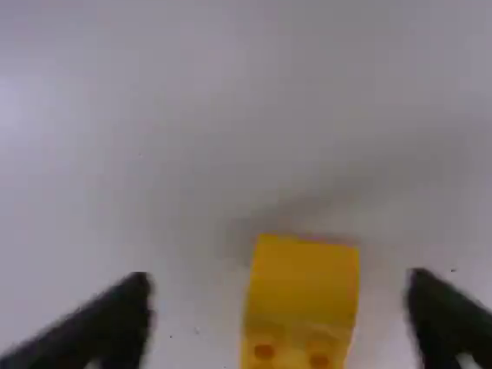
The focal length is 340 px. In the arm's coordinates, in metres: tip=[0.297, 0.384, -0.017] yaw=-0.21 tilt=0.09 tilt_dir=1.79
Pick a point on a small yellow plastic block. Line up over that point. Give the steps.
Small yellow plastic block: at (300, 286)
Spot straight below the gripper: (281, 289)
Gap right in the picture ≈ 0.006 m
Gap up in the picture ≈ 0.002 m
Picture right, in the arm's axes = (cos(yaw), sin(yaw)) = (cos(-0.21), sin(-0.21)) = (0.978, -0.208)
Picture up, in the arm's axes = (-sin(yaw), cos(yaw)) = (0.208, 0.978)
Move = gap right * picture right + gap up * picture up = 0.006 * (0.978, -0.208) + 0.002 * (0.208, 0.978) = (0.006, 0.001) m
Goal = tip + move = (0.297, 0.384) + (0.006, 0.001) = (0.303, 0.385) m
Distance to move = sqrt(0.006^2 + 0.001^2) = 0.006 m
Lined up before moving (within 0.02 m)? 0.006 < 0.02, so yes
